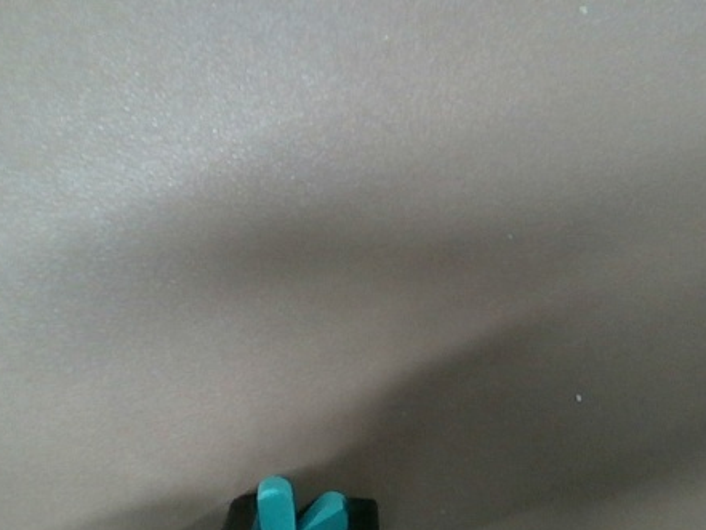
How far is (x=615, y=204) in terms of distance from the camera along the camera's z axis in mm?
154

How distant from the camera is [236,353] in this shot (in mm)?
149

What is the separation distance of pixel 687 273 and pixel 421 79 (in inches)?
3.27

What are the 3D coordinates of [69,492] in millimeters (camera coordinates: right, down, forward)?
(-70, 56, 149)

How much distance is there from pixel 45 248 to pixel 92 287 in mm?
14

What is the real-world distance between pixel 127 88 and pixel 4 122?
2.9 centimetres

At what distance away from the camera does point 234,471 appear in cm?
15.2

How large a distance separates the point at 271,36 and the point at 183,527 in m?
0.12

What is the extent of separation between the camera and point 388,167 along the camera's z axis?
148 millimetres

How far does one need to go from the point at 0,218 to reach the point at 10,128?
2.0 centimetres

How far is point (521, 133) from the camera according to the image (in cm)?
15.0

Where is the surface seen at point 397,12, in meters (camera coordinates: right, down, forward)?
(0.010, -0.058, 0.145)

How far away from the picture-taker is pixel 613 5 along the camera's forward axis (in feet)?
0.49

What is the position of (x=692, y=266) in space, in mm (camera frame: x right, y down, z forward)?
(86, 1, 158)

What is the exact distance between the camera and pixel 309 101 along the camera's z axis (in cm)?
14.5

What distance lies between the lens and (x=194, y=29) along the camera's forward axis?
14.1 cm

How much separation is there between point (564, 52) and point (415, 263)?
0.06 metres

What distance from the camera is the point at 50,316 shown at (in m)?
0.14
